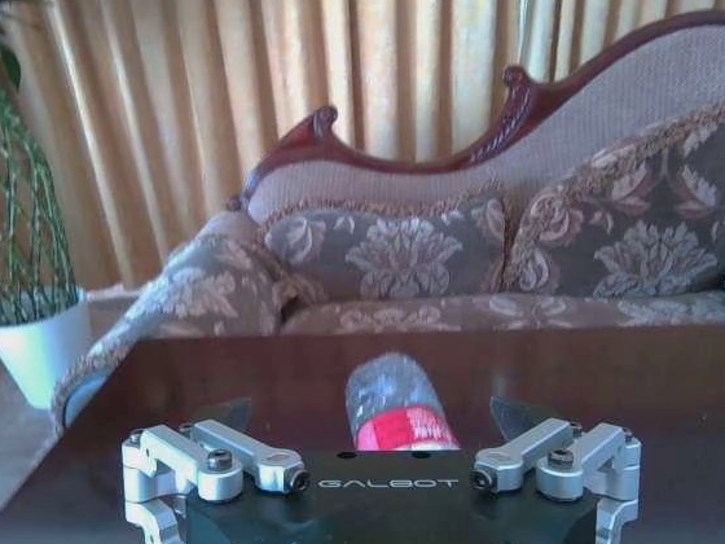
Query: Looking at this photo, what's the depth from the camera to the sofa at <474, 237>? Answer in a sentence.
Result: The range from the camera to the sofa at <474, 237> is 142 cm.
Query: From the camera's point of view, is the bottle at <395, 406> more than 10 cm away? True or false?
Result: True.
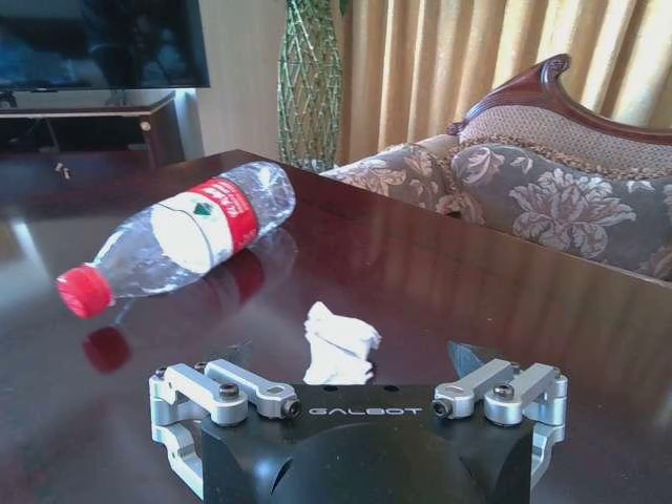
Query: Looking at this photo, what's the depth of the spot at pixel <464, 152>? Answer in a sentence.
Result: The range from the camera to the spot at pixel <464, 152> is 134 cm.
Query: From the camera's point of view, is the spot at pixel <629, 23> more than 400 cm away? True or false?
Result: False.
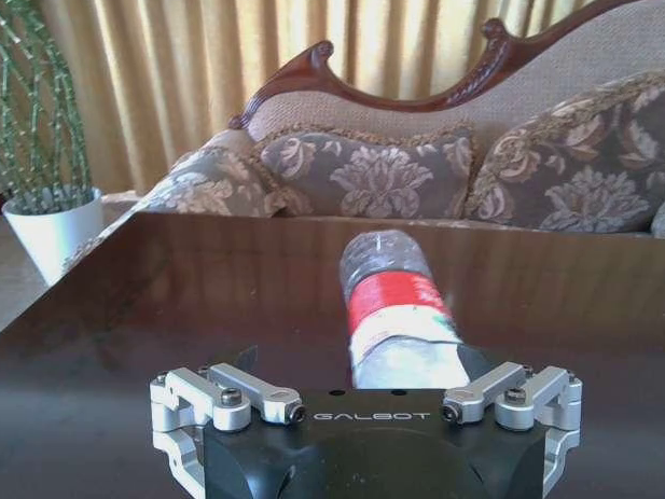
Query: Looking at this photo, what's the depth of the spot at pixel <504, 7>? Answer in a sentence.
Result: The range from the camera to the spot at pixel <504, 7> is 179 cm.
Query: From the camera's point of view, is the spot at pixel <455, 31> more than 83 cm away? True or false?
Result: True.
